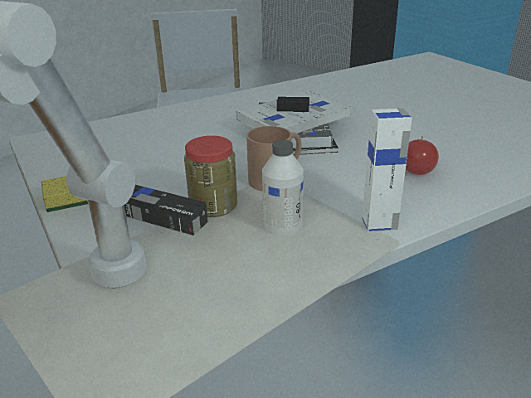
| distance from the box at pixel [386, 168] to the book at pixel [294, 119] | 13.9 inches |
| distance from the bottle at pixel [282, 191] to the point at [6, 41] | 16.3 inches |
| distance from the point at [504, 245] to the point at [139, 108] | 103.6 inches |
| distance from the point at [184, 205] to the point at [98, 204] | 7.2 inches |
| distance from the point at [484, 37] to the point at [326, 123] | 48.3 inches |
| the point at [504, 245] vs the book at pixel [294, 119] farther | The point at [504, 245] |
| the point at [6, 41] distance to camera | 18.7 inches |
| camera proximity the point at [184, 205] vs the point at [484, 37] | The point at [184, 205] |
